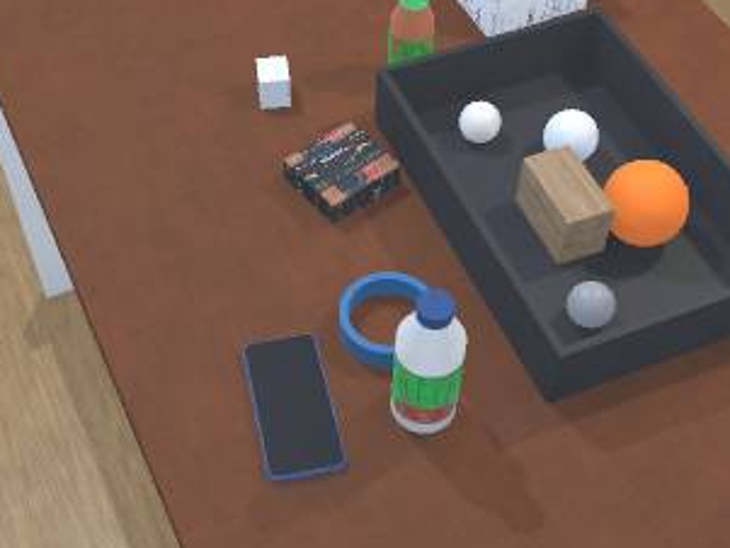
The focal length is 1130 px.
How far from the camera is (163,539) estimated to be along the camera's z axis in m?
1.637

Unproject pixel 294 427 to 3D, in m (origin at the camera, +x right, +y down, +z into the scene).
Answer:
(-0.061, 0.132, 0.967)

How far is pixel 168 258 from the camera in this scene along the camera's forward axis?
3.569 ft

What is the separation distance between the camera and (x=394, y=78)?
1159 millimetres

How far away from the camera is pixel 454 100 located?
48.16 inches

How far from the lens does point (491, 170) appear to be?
1164 mm

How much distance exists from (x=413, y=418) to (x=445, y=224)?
22.4cm

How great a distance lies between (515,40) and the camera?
1.190 metres

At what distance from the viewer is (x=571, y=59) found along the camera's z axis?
1251mm

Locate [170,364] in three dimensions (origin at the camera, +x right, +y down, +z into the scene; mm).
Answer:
(-175, 82, 1013)

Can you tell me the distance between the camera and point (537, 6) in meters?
1.290

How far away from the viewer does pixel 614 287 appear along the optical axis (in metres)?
1.075

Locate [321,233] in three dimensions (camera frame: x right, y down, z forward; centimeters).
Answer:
(-4.3, -3.9, 111.1)
